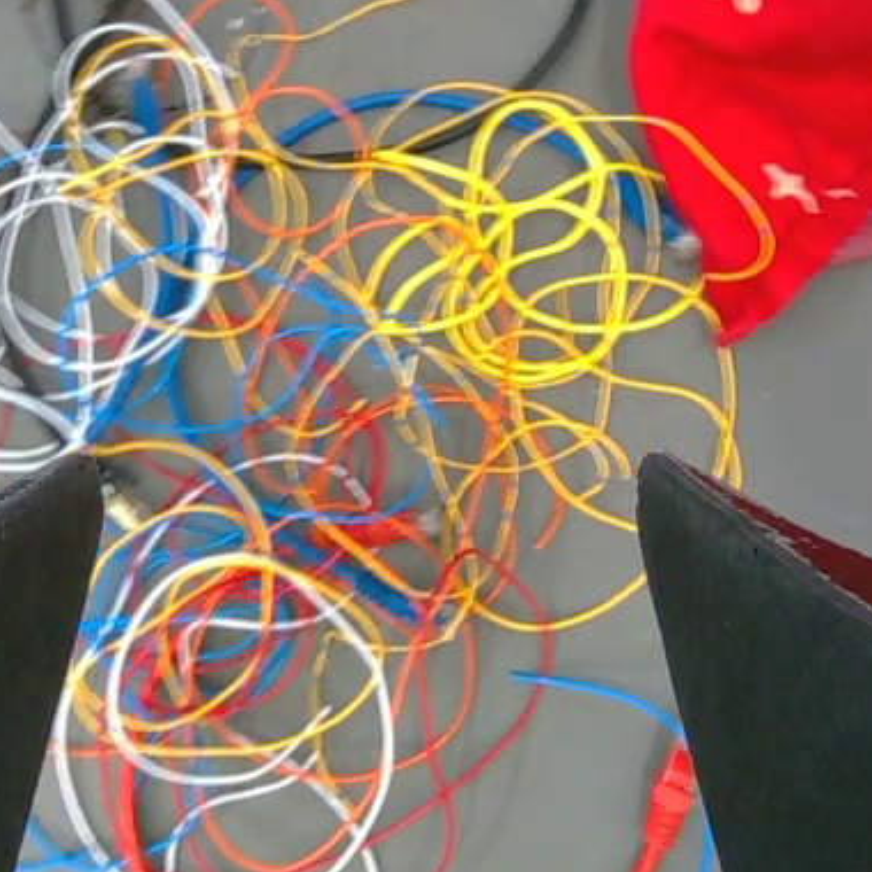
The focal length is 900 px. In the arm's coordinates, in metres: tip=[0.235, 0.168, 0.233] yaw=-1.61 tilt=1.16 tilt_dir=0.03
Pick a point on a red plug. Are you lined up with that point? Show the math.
Red plug: pixel (673, 799)
Going straight down, the gripper lands at: (461, 557)
Gap right in the picture ≈ 0.074 m
Gap up in the picture ≈ -0.086 m
Picture right, in the arm's axes = (cos(yaw), sin(yaw)) = (cos(-1.61), sin(-1.61)) = (-0.039, -0.999)
Picture up, in the arm's axes = (-sin(yaw), cos(yaw)) = (0.999, -0.039)
Move = gap right × picture right + gap up × picture up = 0.074 × (-0.039, -0.999) + (-0.086) × (0.999, -0.039) = (-0.089, -0.071) m
Target = tip + move = (0.235, 0.168) + (-0.089, -0.071) = (0.146, 0.097) m
Length of the move = √((-0.089)² + (-0.071)²) = 0.114 m
Lined up (within 0.02 m)? 0.114 ≥ 0.02, so no
